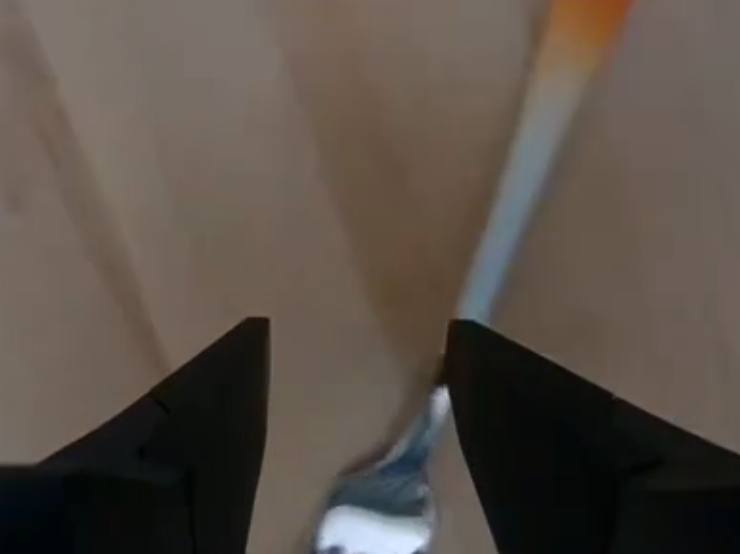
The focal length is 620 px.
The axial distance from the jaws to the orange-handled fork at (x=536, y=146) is 3.2 centimetres.
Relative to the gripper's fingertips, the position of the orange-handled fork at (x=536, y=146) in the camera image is higher.
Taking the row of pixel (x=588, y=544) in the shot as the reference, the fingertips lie above it.
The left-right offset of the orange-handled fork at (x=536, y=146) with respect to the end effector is 3.7 centimetres right.
